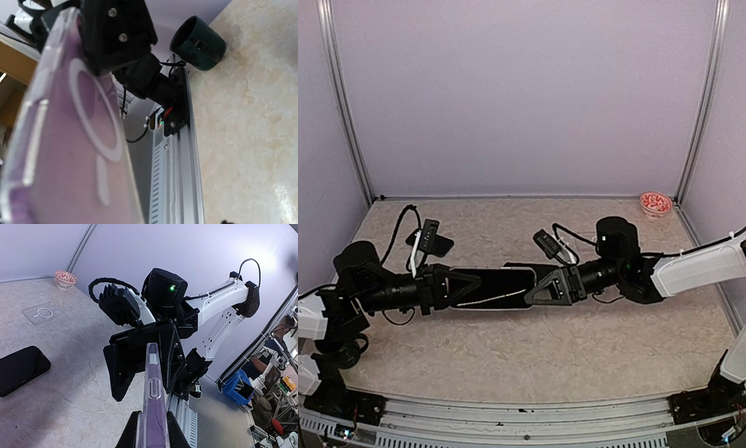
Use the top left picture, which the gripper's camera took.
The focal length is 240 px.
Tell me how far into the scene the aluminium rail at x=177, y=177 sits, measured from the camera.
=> Approx. 15.8 inches.
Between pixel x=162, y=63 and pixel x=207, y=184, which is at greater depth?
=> Pixel x=162, y=63.
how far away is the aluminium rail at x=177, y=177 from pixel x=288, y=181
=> Approx. 8.1 inches.
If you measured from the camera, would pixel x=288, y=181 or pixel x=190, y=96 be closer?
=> Pixel x=288, y=181.
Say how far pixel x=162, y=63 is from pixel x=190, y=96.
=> Approx. 4.3 inches.
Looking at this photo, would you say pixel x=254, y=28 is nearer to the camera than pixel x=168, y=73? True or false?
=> True.
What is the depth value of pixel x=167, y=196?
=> Approx. 15.5 inches.
